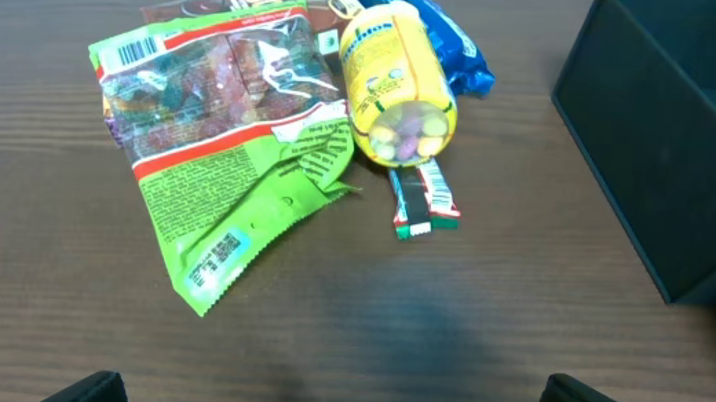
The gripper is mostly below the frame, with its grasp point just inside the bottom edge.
required lateral move for the long glossy blue biscuit packet at pixel (470, 77): Right.
EE vertical move in image to aim at the long glossy blue biscuit packet at pixel (470, 77): Up.
the long glossy blue biscuit packet at pixel (470, 77) offset from fingertips along pointing direction: 0.272 metres.
